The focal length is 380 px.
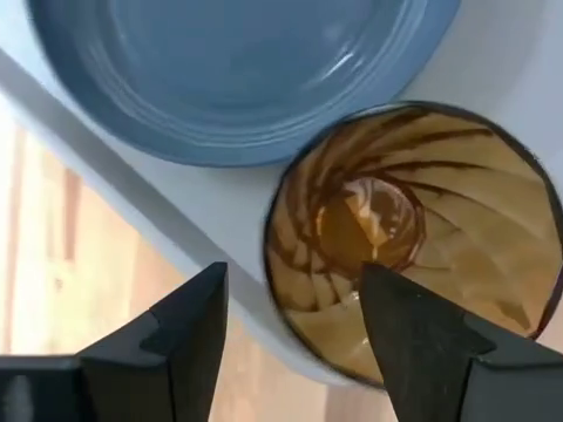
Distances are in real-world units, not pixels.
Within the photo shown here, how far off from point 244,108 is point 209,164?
0.044 m

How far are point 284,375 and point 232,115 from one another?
0.164 meters

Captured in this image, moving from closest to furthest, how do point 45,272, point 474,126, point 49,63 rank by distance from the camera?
point 474,126, point 49,63, point 45,272

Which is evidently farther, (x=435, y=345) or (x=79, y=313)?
(x=79, y=313)

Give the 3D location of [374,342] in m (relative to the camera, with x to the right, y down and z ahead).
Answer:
(0.023, 0.033, 0.096)

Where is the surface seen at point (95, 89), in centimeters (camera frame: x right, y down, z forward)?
(-10.9, -7.1, 21.6)

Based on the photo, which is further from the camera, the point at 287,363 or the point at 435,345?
the point at 287,363

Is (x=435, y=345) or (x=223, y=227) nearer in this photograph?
(x=435, y=345)

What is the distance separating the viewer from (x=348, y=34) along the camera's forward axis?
0.727 ft

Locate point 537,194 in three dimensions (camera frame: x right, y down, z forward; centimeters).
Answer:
(7.5, -0.5, 11.5)

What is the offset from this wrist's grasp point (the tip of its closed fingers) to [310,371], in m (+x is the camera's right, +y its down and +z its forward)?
(0.012, 0.075, 0.115)

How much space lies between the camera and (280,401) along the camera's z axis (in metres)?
0.238

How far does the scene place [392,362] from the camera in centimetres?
8.6

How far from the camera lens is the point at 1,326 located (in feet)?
0.848

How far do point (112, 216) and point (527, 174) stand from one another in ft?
0.744

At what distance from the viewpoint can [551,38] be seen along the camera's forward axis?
0.212 meters

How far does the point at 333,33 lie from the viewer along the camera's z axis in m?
0.223

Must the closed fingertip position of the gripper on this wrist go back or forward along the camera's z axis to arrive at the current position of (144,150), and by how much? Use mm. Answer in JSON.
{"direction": "forward", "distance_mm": 98}

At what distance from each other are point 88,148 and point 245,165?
0.103 metres

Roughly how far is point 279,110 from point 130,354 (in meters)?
0.189

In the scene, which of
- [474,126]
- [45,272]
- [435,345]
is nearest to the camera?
[435,345]

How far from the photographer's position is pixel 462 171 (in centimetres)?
12.9

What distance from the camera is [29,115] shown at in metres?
0.224

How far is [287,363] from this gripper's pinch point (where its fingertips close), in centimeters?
13.4

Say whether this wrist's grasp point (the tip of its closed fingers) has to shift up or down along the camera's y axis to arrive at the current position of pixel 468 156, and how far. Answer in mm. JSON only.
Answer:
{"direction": "up", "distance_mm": 38}

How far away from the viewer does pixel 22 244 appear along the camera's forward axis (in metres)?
0.254

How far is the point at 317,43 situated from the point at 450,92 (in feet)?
0.266
